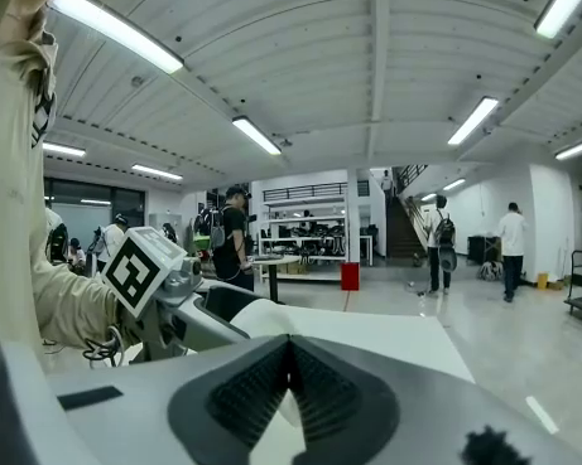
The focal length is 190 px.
Query: How far away from the viewer does the spot at pixel 325,284 sit? Use m.
Result: 3.95
Query: Could you estimate how much farther the spot at pixel 299,294 is from the camera than the spot at pixel 386,300? Use m.
Result: 0.52
Query: distance camera the spot at pixel 336,314
Use m.
Result: 0.68
Query: So how far away from us is the spot at pixel 270,96 in this picture? Use m.
Result: 2.21
Query: Say how far the spot at pixel 336,314 is from the spot at pixel 325,284. Use m.
Result: 3.41
Query: Which sits closer to the camera, the spot at pixel 263,197 or the spot at pixel 333,82, in this frame?
Result: spot at pixel 333,82
Query: What's the straight distance from the spot at pixel 263,197 over to the spot at pixel 386,300? Use m.
Result: 3.71
